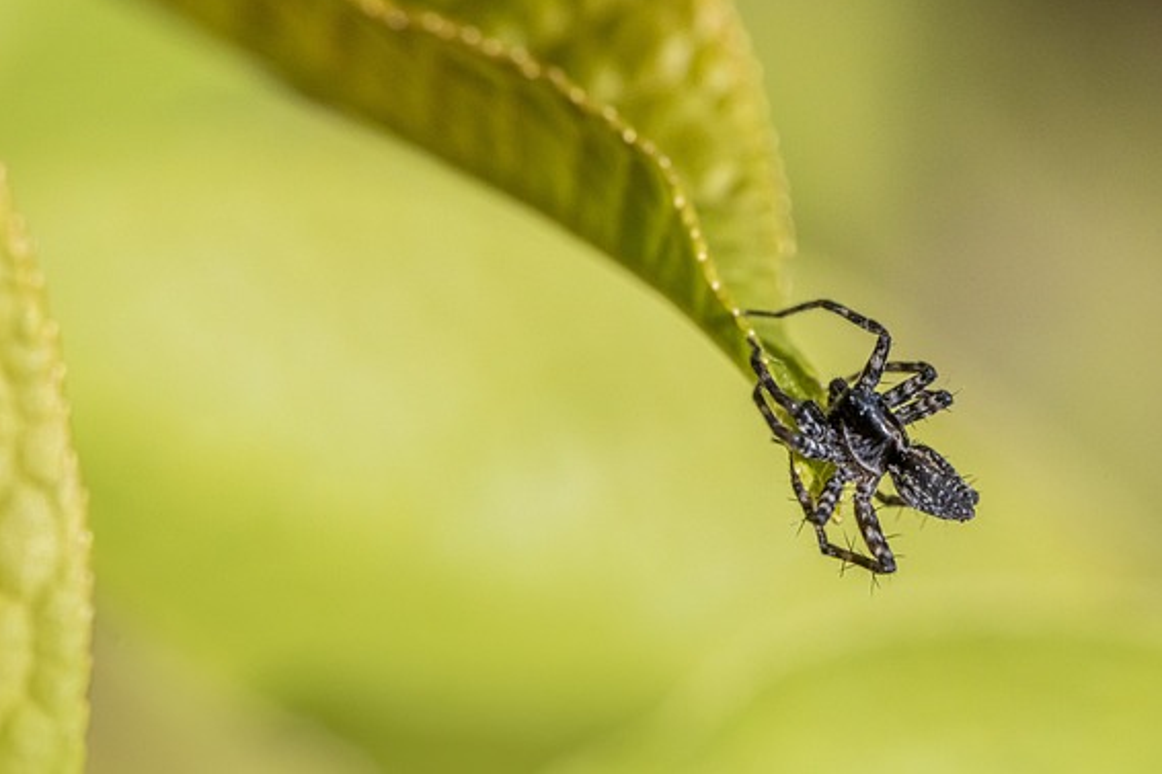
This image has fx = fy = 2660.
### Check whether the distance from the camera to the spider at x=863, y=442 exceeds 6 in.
no

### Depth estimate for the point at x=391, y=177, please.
~4.0 in

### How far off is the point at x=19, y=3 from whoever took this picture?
~4.2 in

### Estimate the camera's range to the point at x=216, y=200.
~3.9 in

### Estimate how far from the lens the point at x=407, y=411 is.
~3.9 in

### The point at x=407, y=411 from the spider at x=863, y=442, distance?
~0.9 in

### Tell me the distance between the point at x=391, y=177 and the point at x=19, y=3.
~0.7 in

